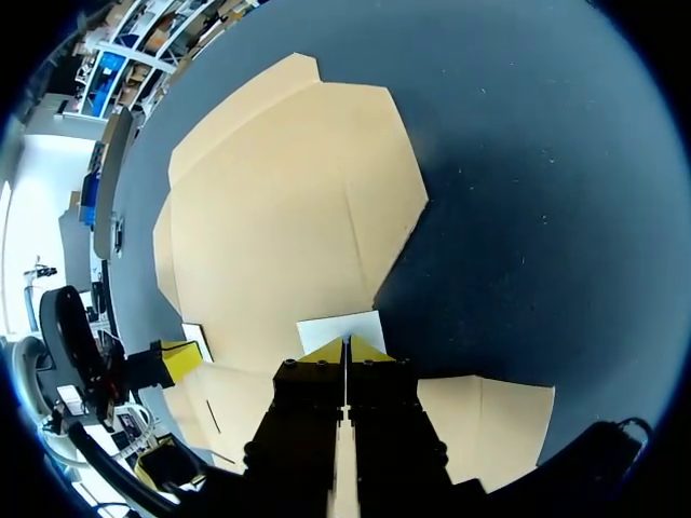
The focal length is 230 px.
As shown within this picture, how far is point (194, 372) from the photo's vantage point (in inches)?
6.77

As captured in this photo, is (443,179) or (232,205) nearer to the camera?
(443,179)

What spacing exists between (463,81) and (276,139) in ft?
0.373

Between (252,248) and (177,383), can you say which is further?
(177,383)

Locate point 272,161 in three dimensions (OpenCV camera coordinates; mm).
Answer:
(-45, -59, 122)

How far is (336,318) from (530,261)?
95 mm

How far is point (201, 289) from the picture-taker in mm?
154

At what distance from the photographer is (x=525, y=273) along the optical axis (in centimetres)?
7.6

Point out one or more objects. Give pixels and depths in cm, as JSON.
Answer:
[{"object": "white square", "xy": [340, 326], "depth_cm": 10.8}, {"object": "matte cardboard", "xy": [282, 216], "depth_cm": 12.0}]

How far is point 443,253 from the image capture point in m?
0.090

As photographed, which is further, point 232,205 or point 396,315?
point 232,205

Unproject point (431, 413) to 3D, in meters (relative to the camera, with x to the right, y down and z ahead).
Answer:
(0.042, 0.078, 0.090)

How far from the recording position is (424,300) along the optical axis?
9.4 centimetres

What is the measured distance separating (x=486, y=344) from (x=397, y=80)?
0.139m

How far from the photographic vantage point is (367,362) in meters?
0.081

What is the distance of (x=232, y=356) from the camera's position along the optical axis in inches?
5.61

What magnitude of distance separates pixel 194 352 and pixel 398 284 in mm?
183

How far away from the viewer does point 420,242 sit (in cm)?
9.4
